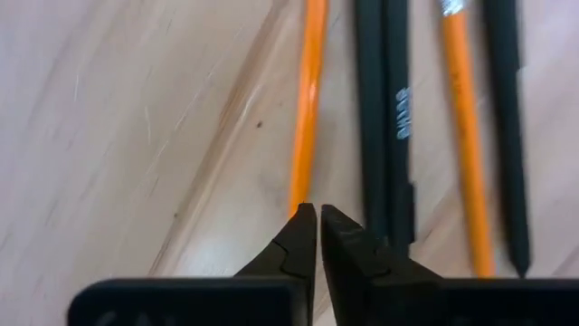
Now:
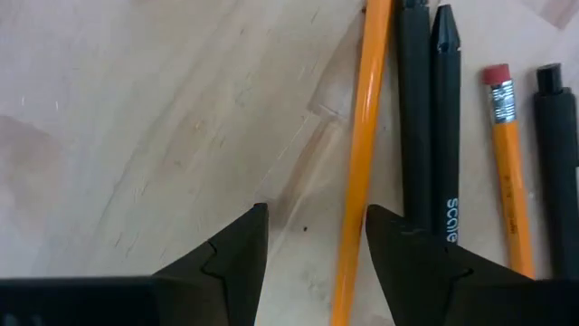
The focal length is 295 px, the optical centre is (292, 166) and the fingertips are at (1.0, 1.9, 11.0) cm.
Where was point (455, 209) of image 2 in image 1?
[405, 101]
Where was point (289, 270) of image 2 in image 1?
[243, 172]
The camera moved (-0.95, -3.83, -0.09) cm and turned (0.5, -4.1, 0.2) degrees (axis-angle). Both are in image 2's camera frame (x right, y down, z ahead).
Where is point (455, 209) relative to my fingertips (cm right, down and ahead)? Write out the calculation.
Match in image 1: (405, 101)
Lens distortion: small
Corrected for the turn = (405, 101) rotated by (-0.5, 4.1, -0.2) degrees = (429, 101)
Shift in y = 101 - 209 = -108 px
Pixels from centre = 101 - 166 = -65 px
Depth = (focal length × move down - pixels from centre × move ahead) / shift = (295 × (-3.83) - (-65) × (-0.09)) / (-108) = (-1129.85 - 5.85) / (-108) = -1135.7 / (-108) = 10.5 cm
Right of the camera = (x - centre x) × depth / focal length = (455 - 292) × 10.5 / 295 = 5.8 cm
Down from the camera = (y - centre y) × depth / focal length = (209 - 166) × 10.5 / 295 = 1.5 cm
Offset = (right, down, depth) - fingertips = (5.8, 1.5, 10.5) - (1.0, 1.9, 11.0) = (4.8, -0.4, -0.5) cm
Between the fingers? maybe
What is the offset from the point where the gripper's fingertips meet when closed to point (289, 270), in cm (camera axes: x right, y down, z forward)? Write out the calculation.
Match in image 1: (243, 172)
Lens distortion: small
Corrected for the turn = (243, 172) rotated by (-0.5, 4.1, -0.2) degrees = (264, 175)
Shift in y = 175 - 270 = -95 px
Pixels from centre = 175 - 166 = 9 px
Depth = (focal length × move down - pixels from centre × move ahead) / shift = (295 × (-3.83) - 9 × (-0.09)) / (-95) = (-1129.85 - (-0.81)) / (-95) = -1129.04 / (-95) = 11.9 cm
Right of the camera = (x - centre x) × depth / focal length = (289 - 292) × 11.9 / 295 = -0.1 cm
Down from the camera = (y - centre y) × depth / focal length = (270 - 166) × 11.9 / 295 = 4.2 cm
Offset = (right, down, depth) - fingertips = (-0.1, 4.2, 11.9) - (1.0, 1.9, 11.0) = (-1.1, 2.3, 0.9) cm
Between the fingers? no
